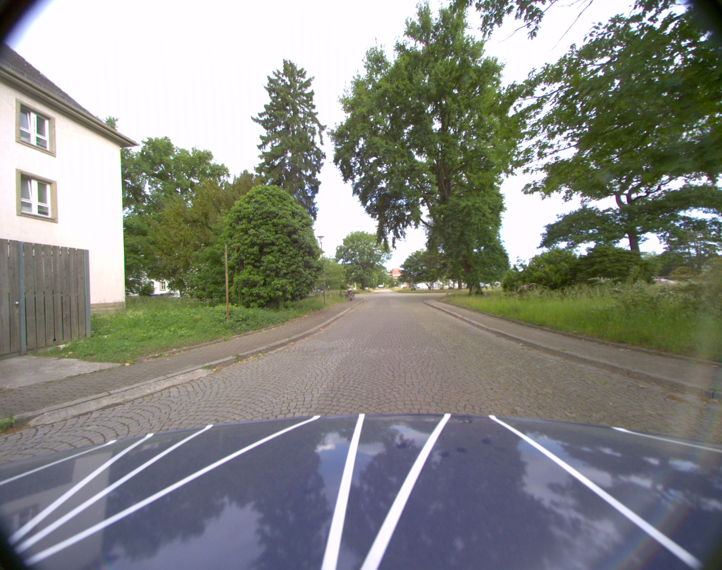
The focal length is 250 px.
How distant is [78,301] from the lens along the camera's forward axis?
6.61m

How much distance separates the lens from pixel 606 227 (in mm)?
17268

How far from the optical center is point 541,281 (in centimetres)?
1683

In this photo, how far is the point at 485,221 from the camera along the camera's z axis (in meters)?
22.0

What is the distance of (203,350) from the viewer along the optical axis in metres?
6.82

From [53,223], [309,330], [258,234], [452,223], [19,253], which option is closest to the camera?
[19,253]

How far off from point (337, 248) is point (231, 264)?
62860mm

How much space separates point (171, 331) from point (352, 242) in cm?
6457

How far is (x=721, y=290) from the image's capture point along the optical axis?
7325 millimetres

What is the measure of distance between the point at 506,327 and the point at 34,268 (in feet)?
44.5

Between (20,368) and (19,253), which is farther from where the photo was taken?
(19,253)

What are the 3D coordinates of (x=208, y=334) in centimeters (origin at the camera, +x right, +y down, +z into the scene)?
(-461, 139, 759)

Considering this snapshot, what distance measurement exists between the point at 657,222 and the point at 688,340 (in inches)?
590

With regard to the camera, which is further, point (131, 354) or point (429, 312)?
point (429, 312)

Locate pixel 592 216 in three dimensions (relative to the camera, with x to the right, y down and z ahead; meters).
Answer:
(17.80, -5.51, 19.60)

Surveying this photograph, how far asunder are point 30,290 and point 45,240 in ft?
38.8

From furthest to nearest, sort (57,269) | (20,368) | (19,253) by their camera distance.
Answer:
(57,269), (19,253), (20,368)

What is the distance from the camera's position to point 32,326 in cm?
574

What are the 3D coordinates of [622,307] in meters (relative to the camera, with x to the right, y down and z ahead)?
(6.75, 0.51, 6.59)

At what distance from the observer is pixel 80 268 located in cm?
669

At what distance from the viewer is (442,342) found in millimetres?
7499

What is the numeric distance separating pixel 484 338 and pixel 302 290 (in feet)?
29.7
